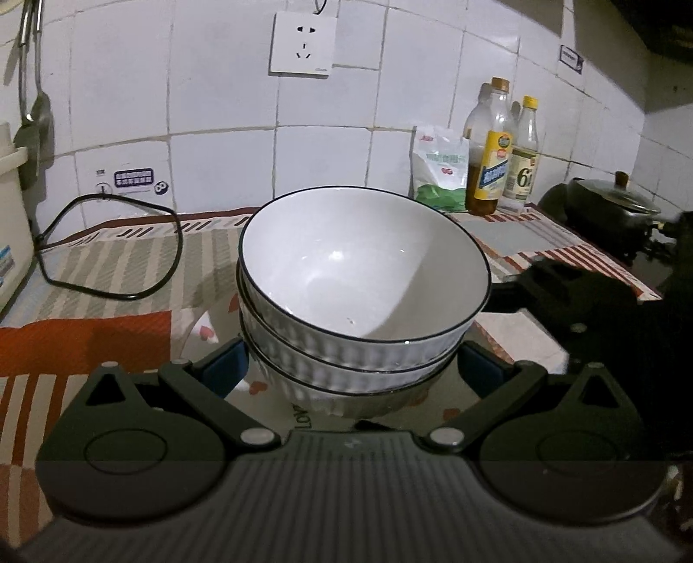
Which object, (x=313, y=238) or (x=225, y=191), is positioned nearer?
(x=313, y=238)

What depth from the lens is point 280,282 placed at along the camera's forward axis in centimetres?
17.4

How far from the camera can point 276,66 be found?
14.38 inches

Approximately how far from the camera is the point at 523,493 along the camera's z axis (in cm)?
3.8

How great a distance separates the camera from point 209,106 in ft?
1.199

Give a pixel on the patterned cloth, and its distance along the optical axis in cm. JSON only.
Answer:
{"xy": [108, 268], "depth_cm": 29.8}

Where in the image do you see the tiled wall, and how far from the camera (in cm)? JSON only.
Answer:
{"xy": [216, 86], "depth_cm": 35.4}

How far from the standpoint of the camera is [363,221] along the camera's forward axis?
0.199 m

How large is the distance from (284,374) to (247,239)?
0.216 ft

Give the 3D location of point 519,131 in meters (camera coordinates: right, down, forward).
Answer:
(0.338, -0.269, 0.539)

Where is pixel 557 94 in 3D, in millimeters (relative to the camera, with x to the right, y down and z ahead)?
(495, -409, 567)

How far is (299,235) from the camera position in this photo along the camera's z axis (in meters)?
0.188

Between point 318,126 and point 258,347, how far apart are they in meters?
0.393

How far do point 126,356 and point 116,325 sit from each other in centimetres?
4.5

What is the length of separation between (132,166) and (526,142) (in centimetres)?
68.2

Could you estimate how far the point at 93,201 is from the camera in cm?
35.2

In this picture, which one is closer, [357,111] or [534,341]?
[534,341]

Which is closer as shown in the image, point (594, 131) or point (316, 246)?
point (316, 246)

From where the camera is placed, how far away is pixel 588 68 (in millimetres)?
554
